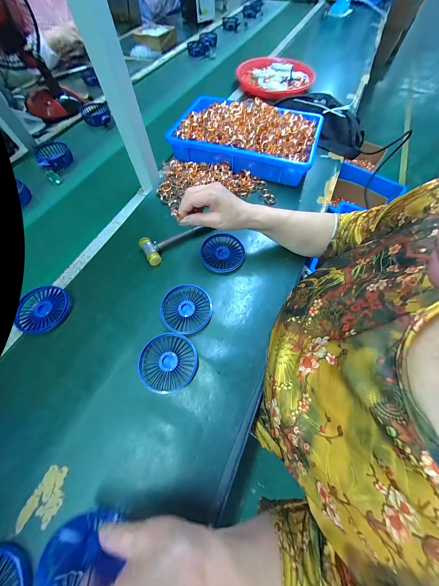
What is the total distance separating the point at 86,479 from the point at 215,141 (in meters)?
0.668

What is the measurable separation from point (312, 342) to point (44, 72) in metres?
0.967

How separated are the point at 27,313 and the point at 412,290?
0.533 m

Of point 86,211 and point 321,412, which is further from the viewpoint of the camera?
point 86,211

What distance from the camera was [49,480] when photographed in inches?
10.10

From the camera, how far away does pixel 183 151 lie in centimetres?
49.5

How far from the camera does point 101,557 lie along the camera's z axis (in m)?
0.185

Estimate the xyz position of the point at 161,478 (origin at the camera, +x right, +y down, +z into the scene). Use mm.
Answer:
(-77, 246, 259)

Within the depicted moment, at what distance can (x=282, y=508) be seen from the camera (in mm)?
248

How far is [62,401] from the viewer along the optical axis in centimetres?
29.3

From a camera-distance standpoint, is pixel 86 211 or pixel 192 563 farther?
pixel 86 211

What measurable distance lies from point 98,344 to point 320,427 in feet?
1.109

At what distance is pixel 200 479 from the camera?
257mm

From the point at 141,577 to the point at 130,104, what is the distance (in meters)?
0.630

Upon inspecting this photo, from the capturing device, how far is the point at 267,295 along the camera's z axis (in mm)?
369

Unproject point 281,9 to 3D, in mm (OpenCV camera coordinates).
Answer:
(383, -1740, 1196)

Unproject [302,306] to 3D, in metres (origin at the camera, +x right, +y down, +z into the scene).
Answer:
(0.111, 0.018, 0.259)

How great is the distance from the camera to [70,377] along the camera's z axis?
308 mm

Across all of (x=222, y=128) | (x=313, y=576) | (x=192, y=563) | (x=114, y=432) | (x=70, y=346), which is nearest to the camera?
(x=192, y=563)

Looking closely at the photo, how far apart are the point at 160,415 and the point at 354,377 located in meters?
0.259

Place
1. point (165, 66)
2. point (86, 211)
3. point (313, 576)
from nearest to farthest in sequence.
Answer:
point (313, 576) → point (86, 211) → point (165, 66)

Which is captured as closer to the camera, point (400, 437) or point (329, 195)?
point (400, 437)

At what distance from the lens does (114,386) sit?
29.9 centimetres
